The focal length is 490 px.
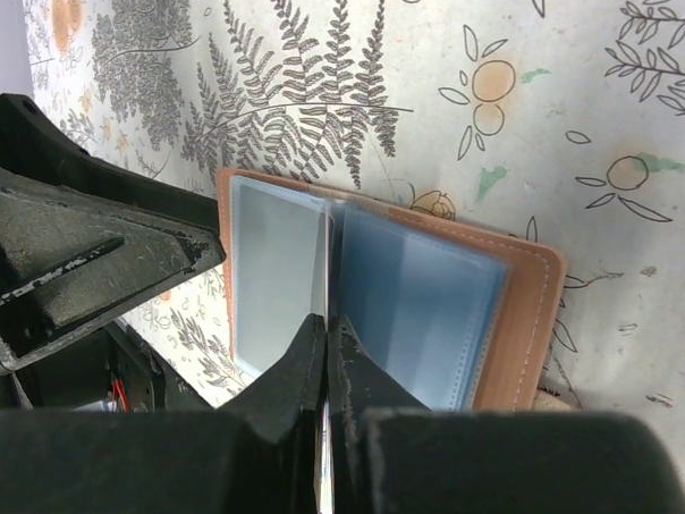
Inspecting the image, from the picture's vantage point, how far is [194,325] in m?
0.299

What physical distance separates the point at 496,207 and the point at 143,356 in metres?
0.312

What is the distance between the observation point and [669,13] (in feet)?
0.343

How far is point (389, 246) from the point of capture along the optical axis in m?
0.155

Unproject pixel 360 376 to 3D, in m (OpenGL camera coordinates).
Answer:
(0.003, -0.023, -0.094)

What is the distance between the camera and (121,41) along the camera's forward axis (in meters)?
0.309

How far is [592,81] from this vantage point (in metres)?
0.117

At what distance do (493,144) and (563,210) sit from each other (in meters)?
0.026

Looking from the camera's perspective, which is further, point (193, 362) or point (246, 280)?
point (193, 362)

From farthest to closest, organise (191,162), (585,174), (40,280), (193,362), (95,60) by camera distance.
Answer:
(95,60), (193,362), (191,162), (40,280), (585,174)

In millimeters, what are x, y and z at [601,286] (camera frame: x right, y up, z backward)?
(64, -7, -123)

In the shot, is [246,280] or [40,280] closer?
[40,280]

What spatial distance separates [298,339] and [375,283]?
49 mm

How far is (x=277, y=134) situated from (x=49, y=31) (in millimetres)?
342

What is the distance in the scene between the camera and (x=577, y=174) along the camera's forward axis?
0.123m

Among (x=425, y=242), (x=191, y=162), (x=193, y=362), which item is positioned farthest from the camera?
(x=193, y=362)

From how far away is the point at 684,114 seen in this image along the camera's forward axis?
0.346ft

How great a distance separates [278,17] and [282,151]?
0.052 m

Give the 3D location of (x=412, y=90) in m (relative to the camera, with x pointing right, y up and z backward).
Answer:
(0.022, 0.052, -0.155)

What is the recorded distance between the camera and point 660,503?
0.030m

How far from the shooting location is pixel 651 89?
0.357ft

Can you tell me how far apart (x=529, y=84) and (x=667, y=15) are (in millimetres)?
31

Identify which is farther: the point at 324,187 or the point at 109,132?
the point at 109,132
